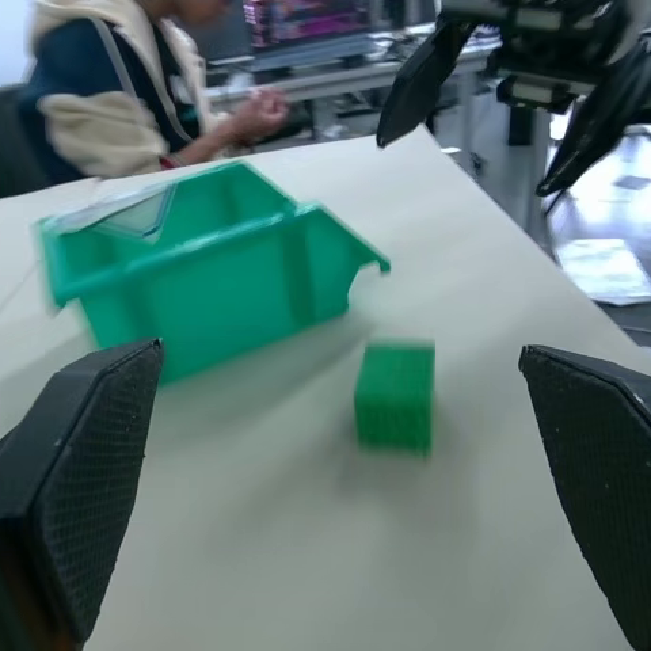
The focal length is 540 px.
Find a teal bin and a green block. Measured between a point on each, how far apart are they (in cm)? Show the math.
Teal bin: at (210, 266), depth ~ 26.7 cm
Green block: at (396, 392), depth ~ 22.3 cm
Offset across the image ~ 10.2 cm
Depth offset = 26.7 - 22.3 = 4.4 cm
Straight-line distance = sqrt(offset across the image**2 + depth offset**2) = sqrt(10.2**2 + 4.4**2) = 11.1 cm
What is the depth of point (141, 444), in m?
0.089
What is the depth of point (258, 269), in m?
0.277
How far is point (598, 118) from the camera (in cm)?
25.2
